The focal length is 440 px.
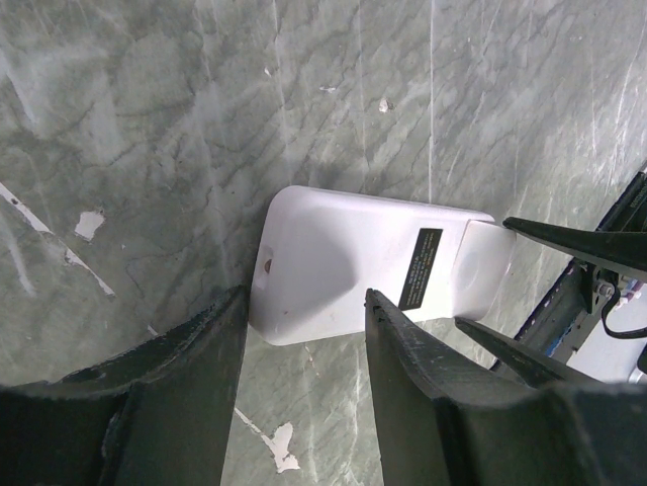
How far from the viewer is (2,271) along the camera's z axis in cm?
10.5

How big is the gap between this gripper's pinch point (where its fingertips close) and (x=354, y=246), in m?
0.02

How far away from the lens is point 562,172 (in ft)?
0.95

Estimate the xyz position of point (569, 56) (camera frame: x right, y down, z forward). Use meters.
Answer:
(0.140, -0.106, 0.247)

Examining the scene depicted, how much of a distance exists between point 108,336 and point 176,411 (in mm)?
61

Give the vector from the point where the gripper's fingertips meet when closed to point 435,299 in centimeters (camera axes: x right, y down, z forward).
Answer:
(5.7, 0.7, 4.9)

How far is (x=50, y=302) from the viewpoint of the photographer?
114 millimetres

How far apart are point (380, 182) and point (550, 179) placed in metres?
0.16

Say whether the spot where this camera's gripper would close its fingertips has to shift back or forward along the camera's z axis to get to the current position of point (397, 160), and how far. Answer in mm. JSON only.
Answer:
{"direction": "forward", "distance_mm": 33}

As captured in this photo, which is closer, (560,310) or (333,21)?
(333,21)

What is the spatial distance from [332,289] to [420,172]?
7.4 centimetres

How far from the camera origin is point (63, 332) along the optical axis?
11.9 centimetres

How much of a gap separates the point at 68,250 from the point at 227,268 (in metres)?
0.05

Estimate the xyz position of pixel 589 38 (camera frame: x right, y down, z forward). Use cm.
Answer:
(15.8, -12.0, 25.6)

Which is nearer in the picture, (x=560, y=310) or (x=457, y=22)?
(x=457, y=22)

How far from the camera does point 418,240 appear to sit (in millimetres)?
175

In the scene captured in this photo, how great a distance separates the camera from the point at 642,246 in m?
0.16

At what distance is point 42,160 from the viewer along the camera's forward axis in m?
0.10

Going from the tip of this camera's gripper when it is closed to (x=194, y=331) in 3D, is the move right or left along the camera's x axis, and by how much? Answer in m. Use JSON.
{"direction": "left", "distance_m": 0.024}

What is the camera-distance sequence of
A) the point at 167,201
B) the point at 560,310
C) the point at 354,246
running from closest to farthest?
the point at 167,201, the point at 354,246, the point at 560,310

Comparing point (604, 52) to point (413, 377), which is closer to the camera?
point (413, 377)

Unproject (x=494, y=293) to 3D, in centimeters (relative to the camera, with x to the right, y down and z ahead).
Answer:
(8.7, 2.6, 22.2)

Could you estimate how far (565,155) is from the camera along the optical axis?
0.931 feet

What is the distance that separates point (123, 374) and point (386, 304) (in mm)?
73

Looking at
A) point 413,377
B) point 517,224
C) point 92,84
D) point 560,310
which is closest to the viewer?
point 413,377

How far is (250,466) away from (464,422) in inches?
6.37

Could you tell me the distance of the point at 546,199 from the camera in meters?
0.28
